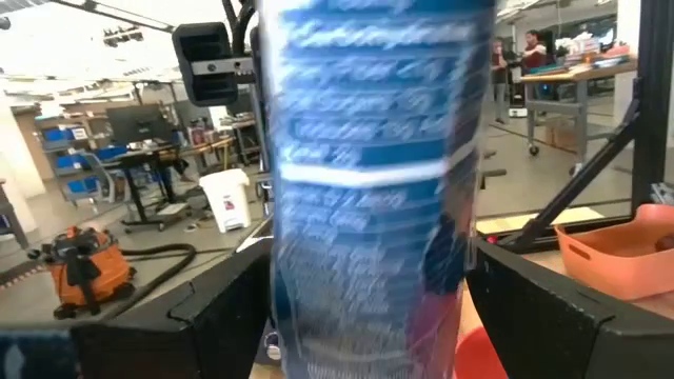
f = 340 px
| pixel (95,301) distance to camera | 8 ft |
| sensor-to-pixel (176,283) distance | 8 ft |
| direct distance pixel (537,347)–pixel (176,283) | 10 ft |
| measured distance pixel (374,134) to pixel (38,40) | 19 ft |
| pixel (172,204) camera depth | 13 ft |
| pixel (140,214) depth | 12 ft |
